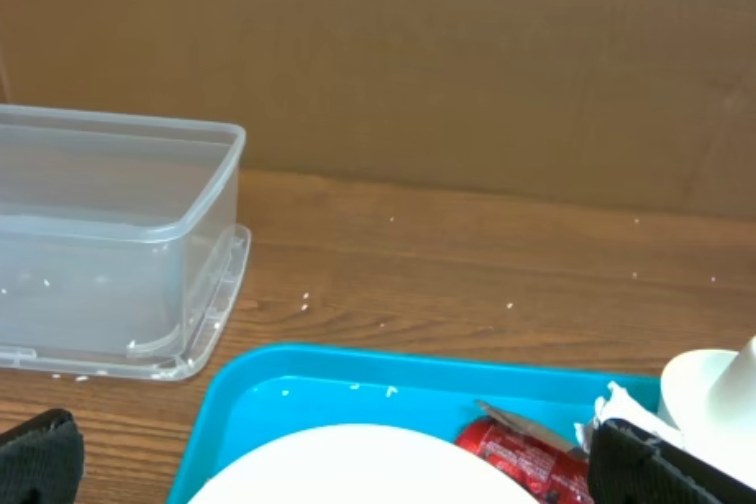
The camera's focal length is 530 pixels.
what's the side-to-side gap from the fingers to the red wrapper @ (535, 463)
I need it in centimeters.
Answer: Around 10.3 cm to the right.
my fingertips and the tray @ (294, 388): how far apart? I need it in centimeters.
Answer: That's about 24.1 cm.
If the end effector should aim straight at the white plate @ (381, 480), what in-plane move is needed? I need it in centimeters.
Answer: Go 2.2 cm to the right and 14.4 cm down.
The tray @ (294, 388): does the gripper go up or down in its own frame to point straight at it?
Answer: In the gripper's frame, pointing straight at the tray @ (294, 388) requires the gripper to move down.
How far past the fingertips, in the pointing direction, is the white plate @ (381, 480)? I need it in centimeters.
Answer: Something like 11.4 cm.
